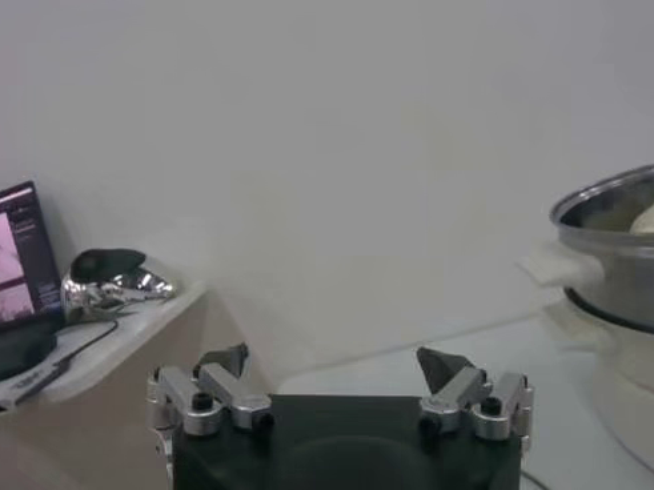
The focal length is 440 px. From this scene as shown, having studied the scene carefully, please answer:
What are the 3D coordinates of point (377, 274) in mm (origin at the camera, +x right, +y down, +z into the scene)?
(85, 50, 738)

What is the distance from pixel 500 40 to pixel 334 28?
0.812ft

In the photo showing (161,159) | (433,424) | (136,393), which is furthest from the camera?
(136,393)

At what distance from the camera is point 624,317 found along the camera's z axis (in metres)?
0.337

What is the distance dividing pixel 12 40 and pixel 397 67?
2.131 ft

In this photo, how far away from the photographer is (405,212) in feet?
2.345

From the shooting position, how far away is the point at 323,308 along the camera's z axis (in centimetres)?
75.8

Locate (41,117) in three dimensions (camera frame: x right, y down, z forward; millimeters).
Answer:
(-497, -221, 748)

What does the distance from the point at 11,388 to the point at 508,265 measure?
68.9cm

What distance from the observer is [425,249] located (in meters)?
0.723

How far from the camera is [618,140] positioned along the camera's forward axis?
662 millimetres

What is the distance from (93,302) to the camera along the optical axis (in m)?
0.713

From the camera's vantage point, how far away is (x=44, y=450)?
86.9 centimetres

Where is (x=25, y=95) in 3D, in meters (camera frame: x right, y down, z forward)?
(-0.523, -0.260, 0.743)

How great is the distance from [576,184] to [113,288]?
2.479ft

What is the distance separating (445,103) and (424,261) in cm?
25.1

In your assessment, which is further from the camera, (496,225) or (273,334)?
(273,334)

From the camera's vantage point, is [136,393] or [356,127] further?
[136,393]

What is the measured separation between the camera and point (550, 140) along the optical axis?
67.3 centimetres

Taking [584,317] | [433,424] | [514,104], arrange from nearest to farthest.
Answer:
[433,424], [584,317], [514,104]

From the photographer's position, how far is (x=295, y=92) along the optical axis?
27.43 inches

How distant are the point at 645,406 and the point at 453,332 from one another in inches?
15.45
